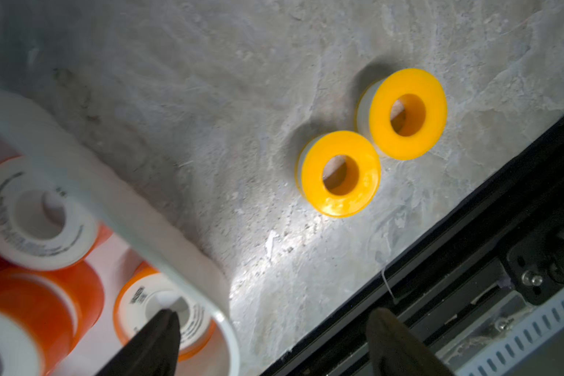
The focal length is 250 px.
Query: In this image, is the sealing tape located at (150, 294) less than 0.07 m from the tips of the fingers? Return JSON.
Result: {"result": false}
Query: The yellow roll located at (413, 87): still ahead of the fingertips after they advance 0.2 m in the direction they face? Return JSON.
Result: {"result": false}
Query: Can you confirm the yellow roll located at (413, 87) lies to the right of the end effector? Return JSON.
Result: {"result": true}
